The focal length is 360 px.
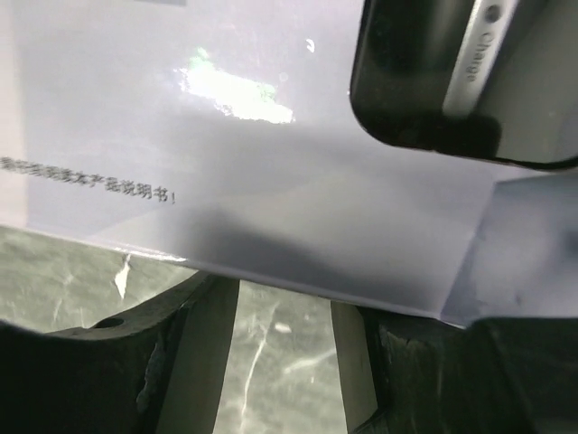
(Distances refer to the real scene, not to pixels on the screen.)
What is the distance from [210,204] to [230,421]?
0.201 meters

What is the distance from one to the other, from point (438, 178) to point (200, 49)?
5.3cm

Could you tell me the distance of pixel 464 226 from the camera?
7.3 cm

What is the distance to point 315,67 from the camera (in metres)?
0.065

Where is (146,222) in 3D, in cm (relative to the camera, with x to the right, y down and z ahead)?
(-3.5, 0.2, 8.3)

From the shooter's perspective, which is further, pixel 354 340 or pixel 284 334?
pixel 284 334

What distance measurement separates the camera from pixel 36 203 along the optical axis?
3.35 inches

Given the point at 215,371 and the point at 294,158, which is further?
the point at 215,371

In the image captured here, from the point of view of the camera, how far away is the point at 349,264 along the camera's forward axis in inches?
3.10

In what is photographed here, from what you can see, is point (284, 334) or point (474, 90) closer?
point (474, 90)

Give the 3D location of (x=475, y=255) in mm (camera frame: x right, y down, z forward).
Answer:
(38, 8, 74)

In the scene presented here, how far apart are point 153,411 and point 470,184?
0.249 feet

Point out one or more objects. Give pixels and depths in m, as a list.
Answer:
- box (271,208): 0.076 m

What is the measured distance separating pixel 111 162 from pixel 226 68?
34 millimetres

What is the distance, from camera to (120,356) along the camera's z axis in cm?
5.2

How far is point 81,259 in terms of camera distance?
7.25 inches

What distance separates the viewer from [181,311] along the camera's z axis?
84mm

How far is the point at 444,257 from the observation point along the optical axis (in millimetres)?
75
